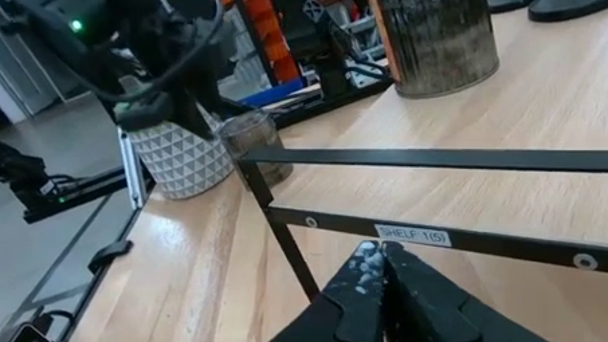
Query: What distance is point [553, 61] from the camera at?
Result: 27.0 centimeters
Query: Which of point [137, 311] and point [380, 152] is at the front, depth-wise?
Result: point [380, 152]
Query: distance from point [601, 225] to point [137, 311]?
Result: 46.1 centimeters
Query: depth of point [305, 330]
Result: 6.1 centimeters
